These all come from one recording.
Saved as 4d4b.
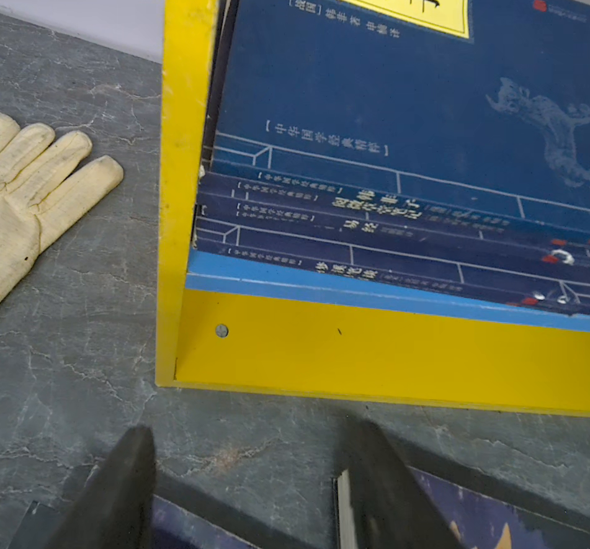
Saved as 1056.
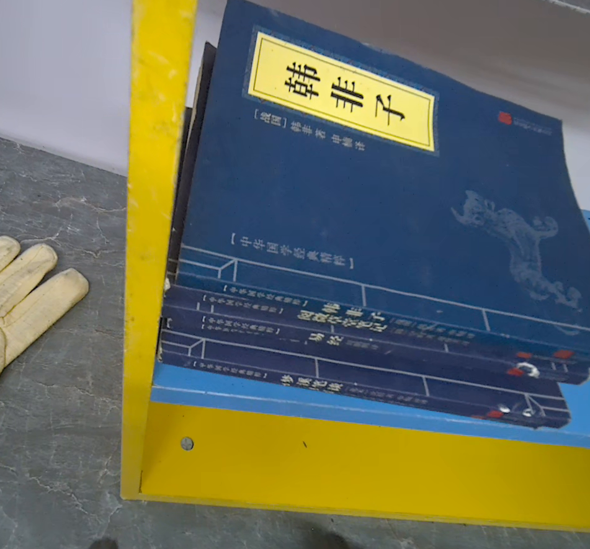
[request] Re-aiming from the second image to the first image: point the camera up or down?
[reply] down
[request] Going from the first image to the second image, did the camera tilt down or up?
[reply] up
